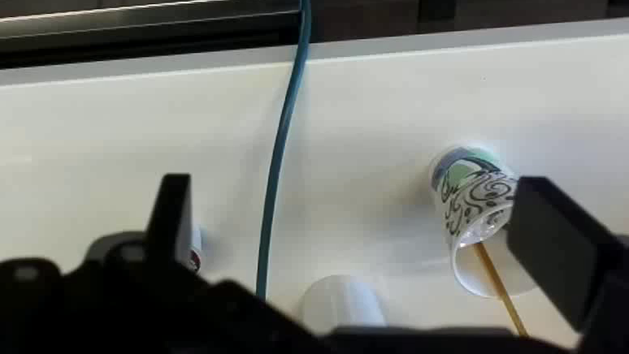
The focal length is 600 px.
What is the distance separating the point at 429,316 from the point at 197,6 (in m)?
0.367

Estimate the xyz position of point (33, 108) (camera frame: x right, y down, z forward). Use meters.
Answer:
(-0.213, -0.052, 0.429)

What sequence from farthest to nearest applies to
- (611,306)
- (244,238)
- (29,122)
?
(244,238) > (29,122) > (611,306)

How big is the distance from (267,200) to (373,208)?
0.332 feet

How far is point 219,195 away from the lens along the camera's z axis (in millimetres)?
492

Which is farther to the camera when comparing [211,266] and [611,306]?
[211,266]

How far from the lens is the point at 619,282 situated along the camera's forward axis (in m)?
0.109

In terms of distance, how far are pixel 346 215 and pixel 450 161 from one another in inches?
3.82

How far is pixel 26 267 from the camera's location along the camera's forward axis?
104mm

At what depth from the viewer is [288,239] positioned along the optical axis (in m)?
0.534

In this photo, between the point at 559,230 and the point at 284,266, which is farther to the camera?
the point at 284,266

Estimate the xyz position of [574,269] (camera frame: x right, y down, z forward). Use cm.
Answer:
(5.6, 2.0, 14.0)

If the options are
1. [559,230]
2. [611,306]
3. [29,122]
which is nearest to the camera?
[611,306]

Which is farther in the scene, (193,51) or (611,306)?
(193,51)

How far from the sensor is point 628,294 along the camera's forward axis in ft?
0.346

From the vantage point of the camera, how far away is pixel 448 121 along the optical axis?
1.590ft

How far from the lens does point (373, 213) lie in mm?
528

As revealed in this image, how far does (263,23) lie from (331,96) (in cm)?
7.6

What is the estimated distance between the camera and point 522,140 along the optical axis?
1.641ft

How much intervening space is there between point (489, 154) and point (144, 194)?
28.1 centimetres

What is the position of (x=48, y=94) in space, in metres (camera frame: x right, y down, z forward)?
(-0.199, -0.061, 0.424)

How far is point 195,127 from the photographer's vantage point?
45.5 cm

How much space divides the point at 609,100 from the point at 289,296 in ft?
1.031
